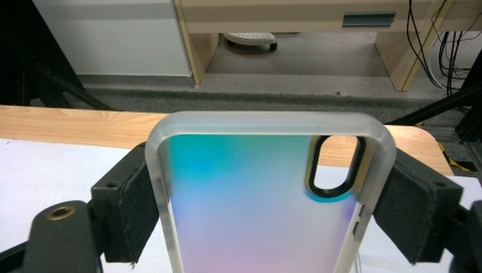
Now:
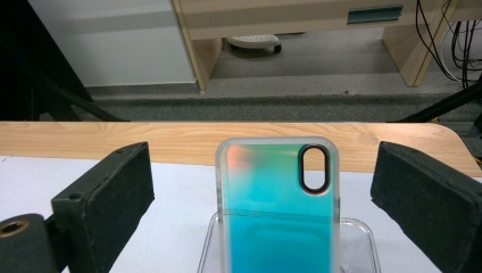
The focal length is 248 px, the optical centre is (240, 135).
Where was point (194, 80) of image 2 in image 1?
[190, 73]
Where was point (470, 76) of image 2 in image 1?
[453, 84]
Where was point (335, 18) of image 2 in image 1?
[331, 21]
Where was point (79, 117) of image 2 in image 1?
[70, 105]
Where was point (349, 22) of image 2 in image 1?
[344, 25]
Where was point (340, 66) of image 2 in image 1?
[333, 67]
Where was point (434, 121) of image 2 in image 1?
[419, 125]
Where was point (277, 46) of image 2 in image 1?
[273, 44]
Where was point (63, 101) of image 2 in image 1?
[55, 88]
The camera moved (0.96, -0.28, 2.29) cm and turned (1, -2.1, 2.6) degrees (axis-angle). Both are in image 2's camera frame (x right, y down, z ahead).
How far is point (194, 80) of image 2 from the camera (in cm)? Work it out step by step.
Match in image 1: (190, 73)
Lens distortion: small
With the camera's turn undone = (190, 73) rotated by (-1, 2.1, -2.6) degrees = (197, 80)
Parallax in x = 197 - 194 = 3 px, too small to triangulate
Depth ≈ 147.9 cm
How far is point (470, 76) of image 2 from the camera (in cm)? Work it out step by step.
Match in image 1: (453, 84)
Lens distortion: small
With the camera's turn undone = (453, 84) rotated by (-1, 2.1, -2.6) degrees = (466, 77)
Parallax in x = 466 - 470 = -4 px, too small to triangulate
Depth ≈ 124.3 cm
